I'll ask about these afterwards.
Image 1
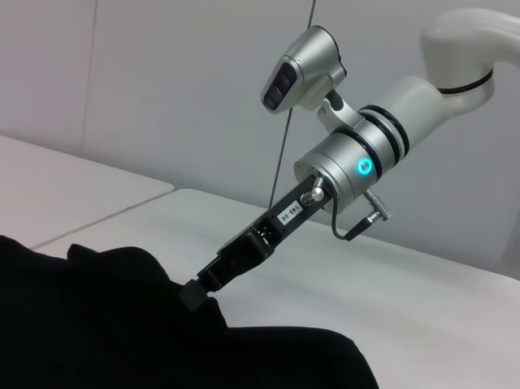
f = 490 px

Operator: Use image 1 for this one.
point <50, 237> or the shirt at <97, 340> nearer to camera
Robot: shirt at <97, 340>
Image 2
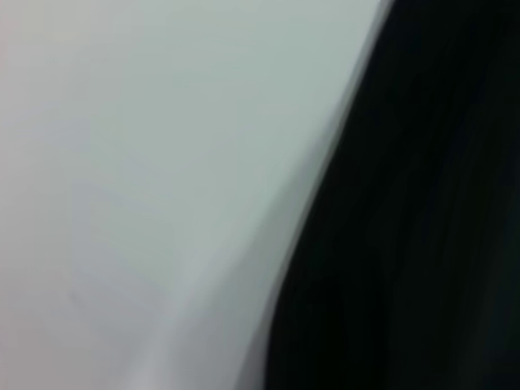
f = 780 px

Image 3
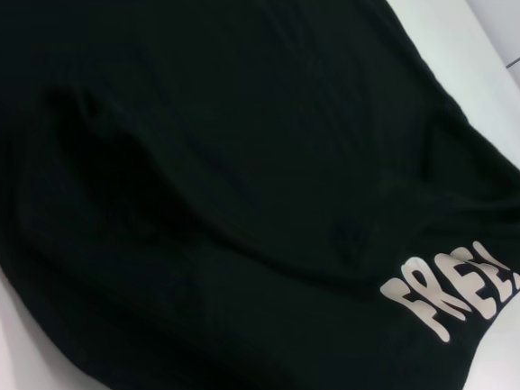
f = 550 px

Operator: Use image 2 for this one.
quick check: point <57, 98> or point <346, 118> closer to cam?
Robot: point <57, 98>
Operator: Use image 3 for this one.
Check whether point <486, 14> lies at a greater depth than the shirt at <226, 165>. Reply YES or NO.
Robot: YES
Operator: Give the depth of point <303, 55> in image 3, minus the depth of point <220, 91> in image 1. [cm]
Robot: -39.0
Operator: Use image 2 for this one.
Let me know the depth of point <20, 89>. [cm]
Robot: 16.1
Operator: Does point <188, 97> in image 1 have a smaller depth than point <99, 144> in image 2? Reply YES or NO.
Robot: NO
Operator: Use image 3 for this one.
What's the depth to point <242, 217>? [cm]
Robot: 29.8
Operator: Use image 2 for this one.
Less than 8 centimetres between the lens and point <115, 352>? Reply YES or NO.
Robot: NO
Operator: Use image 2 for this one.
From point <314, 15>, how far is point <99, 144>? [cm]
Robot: 8.5
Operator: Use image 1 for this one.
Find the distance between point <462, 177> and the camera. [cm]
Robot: 75.4
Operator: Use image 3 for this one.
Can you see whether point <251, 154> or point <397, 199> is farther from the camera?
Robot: point <397, 199>
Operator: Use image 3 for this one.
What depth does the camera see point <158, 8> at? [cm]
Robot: 34.2
